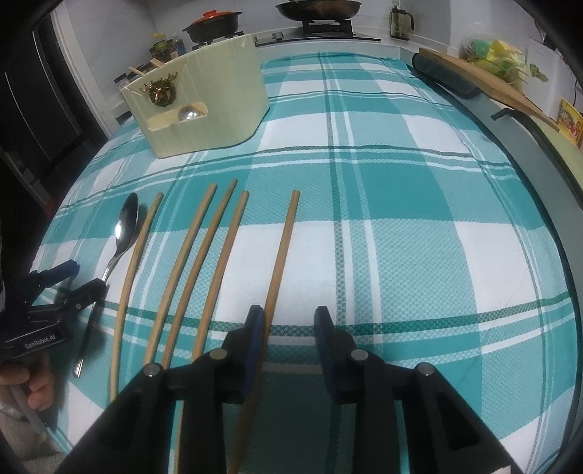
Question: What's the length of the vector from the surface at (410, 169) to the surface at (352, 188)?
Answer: 7 cm

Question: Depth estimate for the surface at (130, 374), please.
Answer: 12 cm

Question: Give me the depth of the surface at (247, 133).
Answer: 23 cm

